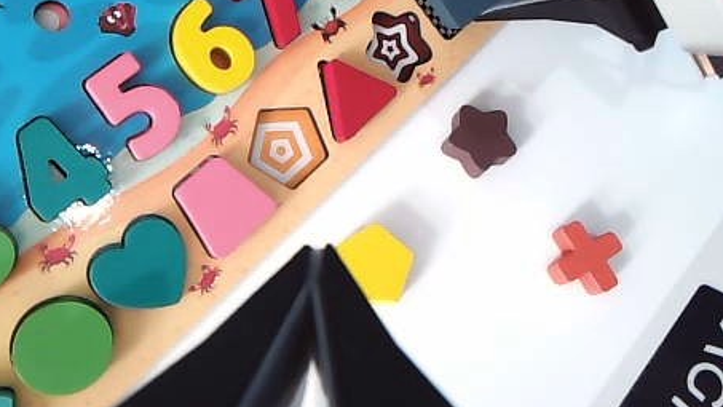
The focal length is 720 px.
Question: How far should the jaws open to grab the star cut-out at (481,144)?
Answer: 3.1 cm

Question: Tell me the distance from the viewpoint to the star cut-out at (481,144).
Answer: The camera is 33.6 cm from the star cut-out at (481,144).

